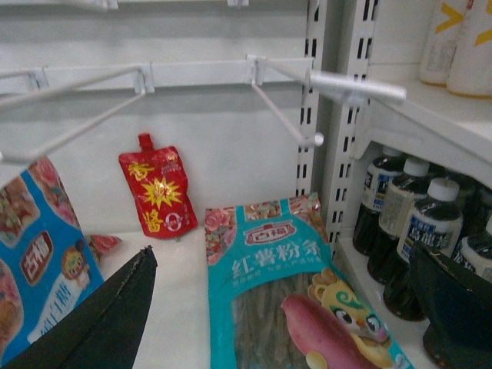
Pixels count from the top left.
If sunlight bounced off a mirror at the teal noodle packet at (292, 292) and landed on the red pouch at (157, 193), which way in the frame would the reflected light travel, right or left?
left
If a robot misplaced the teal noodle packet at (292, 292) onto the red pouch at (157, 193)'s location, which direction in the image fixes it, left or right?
right
